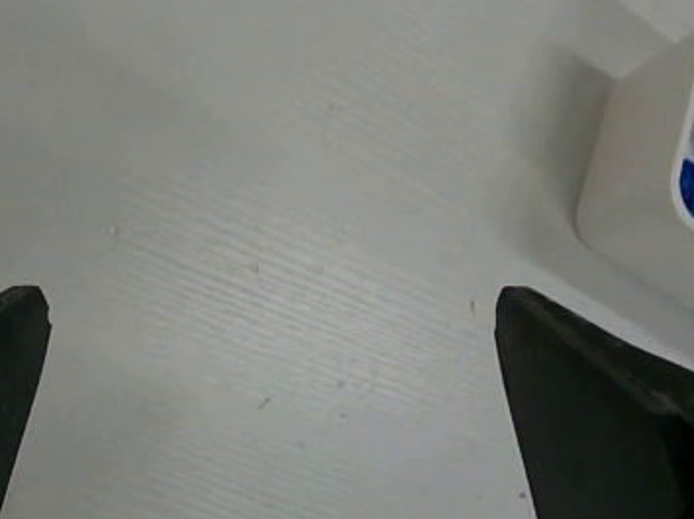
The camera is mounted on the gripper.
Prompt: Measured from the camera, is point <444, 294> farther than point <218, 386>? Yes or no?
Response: yes

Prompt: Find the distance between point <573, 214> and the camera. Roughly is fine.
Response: About 33 centimeters.

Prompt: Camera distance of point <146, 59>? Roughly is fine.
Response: Maybe 25 centimeters.

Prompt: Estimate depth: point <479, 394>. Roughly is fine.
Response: Point <479, 394> sits about 29 centimeters away.

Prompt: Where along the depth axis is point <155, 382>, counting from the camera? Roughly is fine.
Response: 24 centimeters, roughly.

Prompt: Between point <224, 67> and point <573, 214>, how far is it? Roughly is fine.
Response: It comes to 16 centimeters.

